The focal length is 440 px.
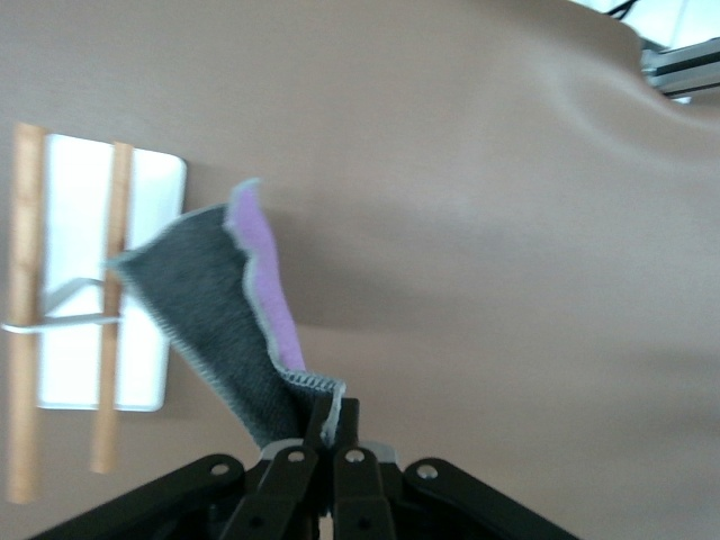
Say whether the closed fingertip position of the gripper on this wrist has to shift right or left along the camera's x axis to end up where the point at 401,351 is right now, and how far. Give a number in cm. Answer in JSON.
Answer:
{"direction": "right", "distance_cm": 5.1}

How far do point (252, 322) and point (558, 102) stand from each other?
42.6 centimetres

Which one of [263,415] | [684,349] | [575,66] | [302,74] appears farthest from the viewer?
[684,349]

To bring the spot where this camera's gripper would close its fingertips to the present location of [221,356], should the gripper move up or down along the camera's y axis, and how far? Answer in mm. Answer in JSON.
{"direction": "up", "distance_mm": 26}

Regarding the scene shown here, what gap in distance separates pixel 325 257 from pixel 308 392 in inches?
10.22

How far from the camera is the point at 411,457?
1.665ft

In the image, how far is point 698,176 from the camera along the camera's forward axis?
0.54 m

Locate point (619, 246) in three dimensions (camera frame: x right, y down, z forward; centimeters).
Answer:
(31.2, -3.4, 52.9)

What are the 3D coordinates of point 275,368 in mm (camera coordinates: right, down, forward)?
(-41, 43, 201)

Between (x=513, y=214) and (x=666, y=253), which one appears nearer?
(x=513, y=214)

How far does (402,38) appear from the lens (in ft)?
1.35

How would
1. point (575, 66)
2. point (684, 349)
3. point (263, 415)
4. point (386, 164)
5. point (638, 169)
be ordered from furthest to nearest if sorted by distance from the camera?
point (684, 349) > point (638, 169) > point (575, 66) > point (386, 164) > point (263, 415)

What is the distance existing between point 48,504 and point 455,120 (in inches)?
21.39

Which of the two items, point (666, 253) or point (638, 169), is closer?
point (638, 169)

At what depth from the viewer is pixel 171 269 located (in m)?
0.20

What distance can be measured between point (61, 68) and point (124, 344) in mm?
237

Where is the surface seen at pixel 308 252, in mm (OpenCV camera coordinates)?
(-54, -22, 430)

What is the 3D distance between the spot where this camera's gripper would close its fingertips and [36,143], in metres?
0.24

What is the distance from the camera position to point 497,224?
0.48 metres

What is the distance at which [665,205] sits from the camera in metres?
0.54

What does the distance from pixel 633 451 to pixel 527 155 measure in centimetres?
44.6

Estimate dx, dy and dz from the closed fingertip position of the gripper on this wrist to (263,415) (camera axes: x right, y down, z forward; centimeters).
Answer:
(-3.3, -0.1, 2.4)

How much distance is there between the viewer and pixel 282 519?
0.288 ft

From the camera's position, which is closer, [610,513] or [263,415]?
[263,415]

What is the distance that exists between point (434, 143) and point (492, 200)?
0.09 meters

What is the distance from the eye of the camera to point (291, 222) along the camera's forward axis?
0.42m

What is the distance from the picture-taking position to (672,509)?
0.65 metres
